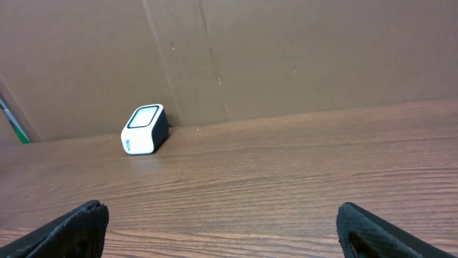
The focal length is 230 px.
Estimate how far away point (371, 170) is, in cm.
36.2
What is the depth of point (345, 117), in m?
0.538
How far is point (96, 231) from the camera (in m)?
0.083
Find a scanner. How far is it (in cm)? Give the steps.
Position in the image: (145, 129)
Opposite edges: (121, 135), (168, 125)
Size in pixels = √((168 - 121)² + (135 - 125)²) = 48 px
Physical size ≈ 12.2 cm
Distance = focal length · physical size / size in pixels = 230 · 12.2 / 48 = 58.5 cm
